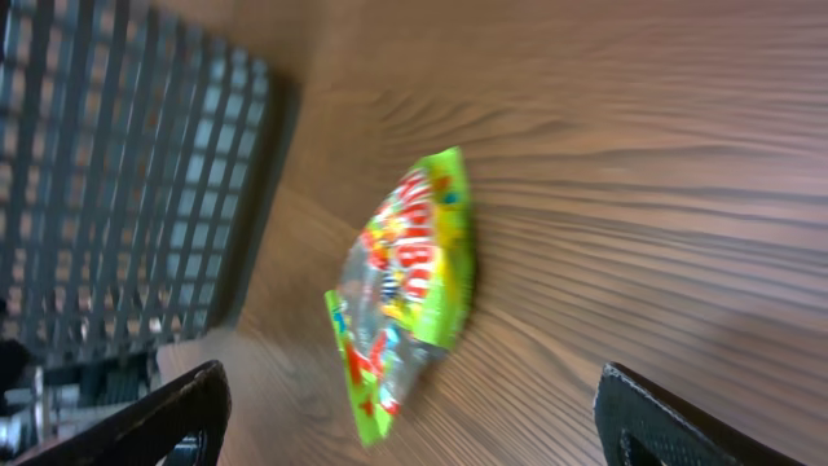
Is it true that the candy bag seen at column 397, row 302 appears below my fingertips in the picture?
No.
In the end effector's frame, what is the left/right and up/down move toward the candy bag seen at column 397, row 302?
Left by 0.9 cm and down by 7.7 cm.
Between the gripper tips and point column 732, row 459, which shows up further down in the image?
Point column 732, row 459.
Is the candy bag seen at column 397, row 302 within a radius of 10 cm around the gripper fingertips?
No.
